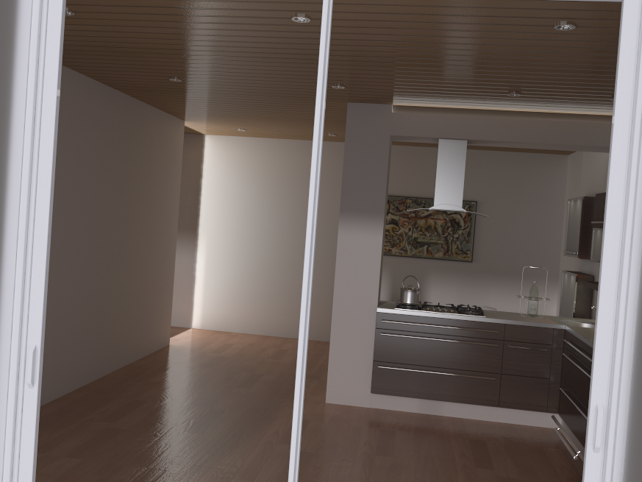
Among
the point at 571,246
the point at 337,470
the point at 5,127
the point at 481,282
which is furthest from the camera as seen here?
the point at 481,282

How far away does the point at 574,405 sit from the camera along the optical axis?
4882 millimetres

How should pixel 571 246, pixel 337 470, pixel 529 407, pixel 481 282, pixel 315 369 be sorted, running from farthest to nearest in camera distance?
pixel 481 282
pixel 315 369
pixel 571 246
pixel 529 407
pixel 337 470

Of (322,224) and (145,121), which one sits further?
(322,224)

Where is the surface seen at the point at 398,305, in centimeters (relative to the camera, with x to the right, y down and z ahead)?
(71, 58, 597)

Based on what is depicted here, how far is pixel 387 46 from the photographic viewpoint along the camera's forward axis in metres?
3.89

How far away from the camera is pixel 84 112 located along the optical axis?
5.50m

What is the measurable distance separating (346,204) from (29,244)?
3549 mm

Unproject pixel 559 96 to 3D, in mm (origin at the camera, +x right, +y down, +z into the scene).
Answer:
(1795, -1092, 4900)

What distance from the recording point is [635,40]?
88.9 inches

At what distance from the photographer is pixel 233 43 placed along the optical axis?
4082 millimetres

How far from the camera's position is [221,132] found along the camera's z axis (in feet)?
28.5

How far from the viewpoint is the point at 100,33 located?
13.4 feet

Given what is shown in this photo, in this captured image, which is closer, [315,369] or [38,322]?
[38,322]

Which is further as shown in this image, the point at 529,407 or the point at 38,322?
the point at 529,407

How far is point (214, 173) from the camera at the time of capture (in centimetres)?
903

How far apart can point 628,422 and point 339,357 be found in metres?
3.76

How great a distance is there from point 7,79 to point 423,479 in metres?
3.37

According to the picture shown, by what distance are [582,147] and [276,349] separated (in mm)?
4320

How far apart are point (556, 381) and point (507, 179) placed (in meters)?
3.57

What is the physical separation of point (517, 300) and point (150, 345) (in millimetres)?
4629

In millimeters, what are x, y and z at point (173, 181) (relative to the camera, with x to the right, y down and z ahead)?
(-1723, -695, 7600)

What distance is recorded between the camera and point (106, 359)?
247 inches
